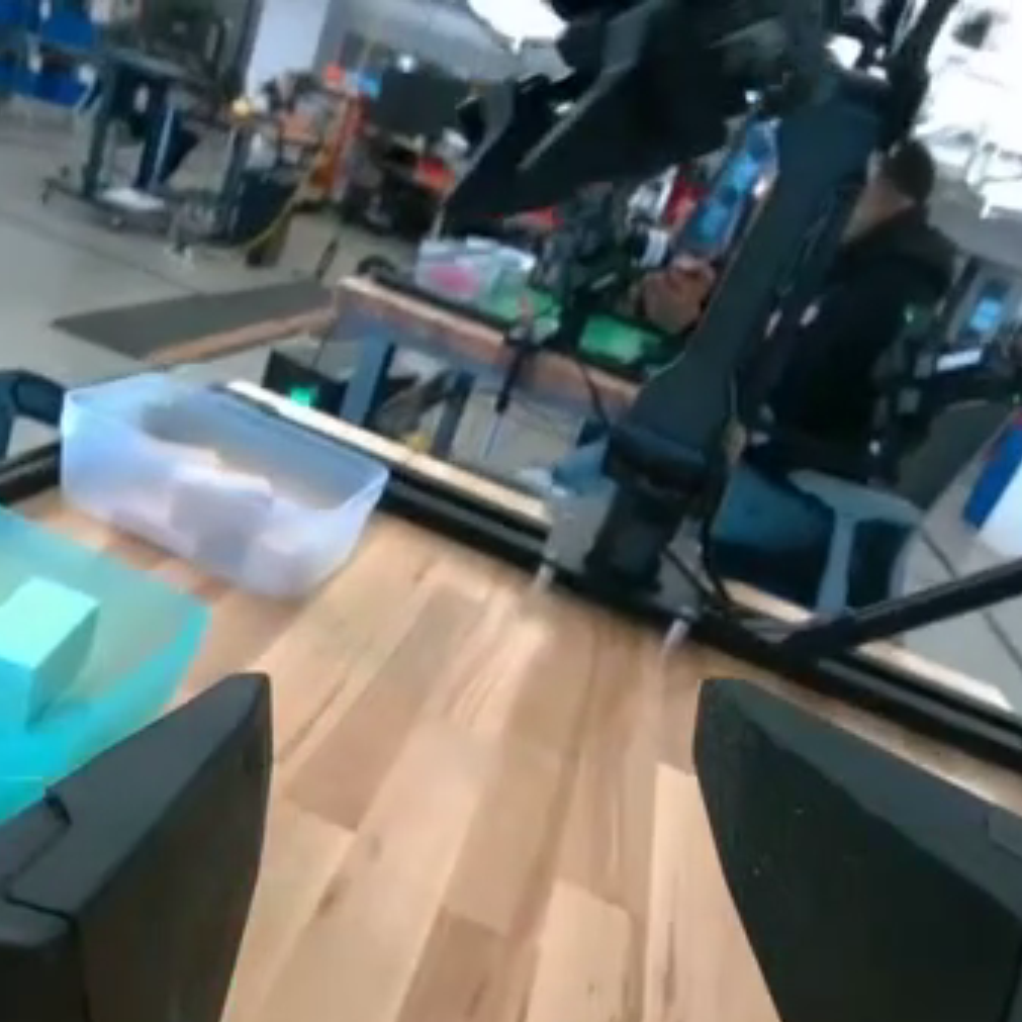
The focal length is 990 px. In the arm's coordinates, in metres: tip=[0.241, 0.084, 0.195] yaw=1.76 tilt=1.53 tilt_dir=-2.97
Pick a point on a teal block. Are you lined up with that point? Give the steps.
Teal block: at (25, 650)
Going straight down, the gripper lands: below the image
Gap right in the image ≈ -0.111 m
Gap up in the image ≈ 0.223 m
Image right, in the arm's axes = (cos(yaw), sin(yaw)) = (cos(1.76), sin(1.76)) = (-0.188, 0.982)
Image up, in the arm's axes = (-sin(yaw), cos(yaw)) = (-0.982, -0.188)
Move = gap right × image right + gap up × image up = -0.111 × (-0.188, 0.982) + 0.223 × (-0.982, -0.188) = (-0.198, -0.151) m
New position = tip + move = (0.241, 0.084) + (-0.198, -0.151) = (0.043, -0.067) m
Distance to move = √((-0.198)² + (-0.151)²) = 0.249 m
Lined up (within 0.02 m)? 0.249 ≥ 0.02, so no
